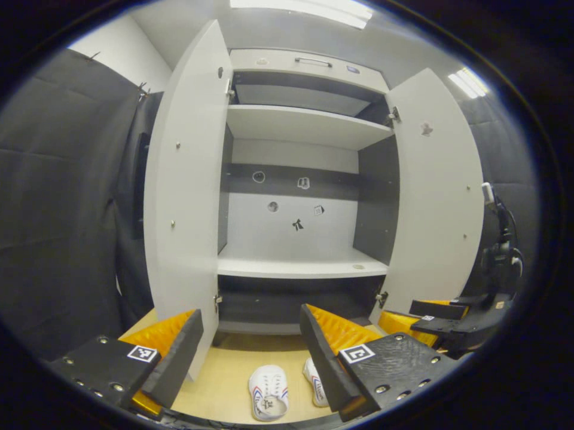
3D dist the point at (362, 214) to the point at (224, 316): 59.7 centimetres
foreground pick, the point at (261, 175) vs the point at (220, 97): the point at (220, 97)
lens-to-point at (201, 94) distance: 21.5 centimetres
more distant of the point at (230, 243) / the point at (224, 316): the point at (230, 243)
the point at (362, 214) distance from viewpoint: 65.7 centimetres
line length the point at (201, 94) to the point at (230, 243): 54.2 centimetres
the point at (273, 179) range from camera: 66.0 centimetres
